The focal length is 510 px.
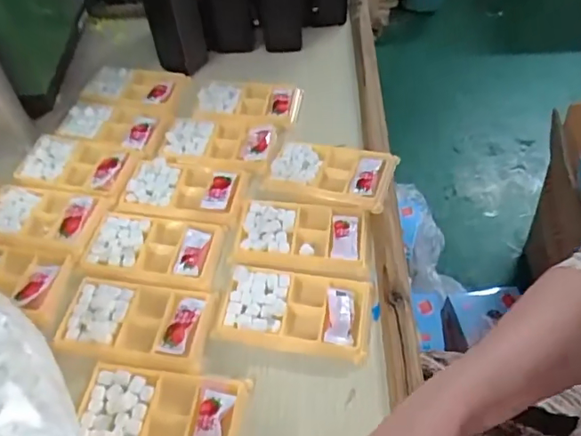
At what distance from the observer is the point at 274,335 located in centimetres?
44.0

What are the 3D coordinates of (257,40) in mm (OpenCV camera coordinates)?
(-49, -265, 757)

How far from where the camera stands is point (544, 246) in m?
1.08

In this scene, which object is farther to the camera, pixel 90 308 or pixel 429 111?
pixel 429 111

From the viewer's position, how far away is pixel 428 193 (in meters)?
1.35

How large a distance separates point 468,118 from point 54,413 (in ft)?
4.49

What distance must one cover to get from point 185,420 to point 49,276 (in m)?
0.20

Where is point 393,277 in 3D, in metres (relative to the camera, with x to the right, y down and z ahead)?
(0.096, 0.055, 0.473)

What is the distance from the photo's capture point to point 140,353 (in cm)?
43.6

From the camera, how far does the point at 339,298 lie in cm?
46.3

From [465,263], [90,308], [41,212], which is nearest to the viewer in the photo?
[90,308]

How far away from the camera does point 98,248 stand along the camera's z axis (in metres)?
0.51

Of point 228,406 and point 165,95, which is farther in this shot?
point 165,95

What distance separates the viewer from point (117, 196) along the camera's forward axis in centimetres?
55.3

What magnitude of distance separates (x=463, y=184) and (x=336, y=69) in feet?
2.43

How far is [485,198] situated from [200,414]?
45.40 inches

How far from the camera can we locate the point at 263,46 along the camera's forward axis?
73.5 cm

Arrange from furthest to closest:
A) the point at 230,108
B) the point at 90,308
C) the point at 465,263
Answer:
the point at 465,263, the point at 230,108, the point at 90,308

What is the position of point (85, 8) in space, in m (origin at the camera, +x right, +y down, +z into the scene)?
(-0.312, -0.320, 0.771)

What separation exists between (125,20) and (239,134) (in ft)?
1.04

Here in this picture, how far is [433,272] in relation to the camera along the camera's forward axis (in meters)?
1.15

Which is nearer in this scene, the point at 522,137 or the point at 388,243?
the point at 388,243

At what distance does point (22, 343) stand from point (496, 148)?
138.1 centimetres
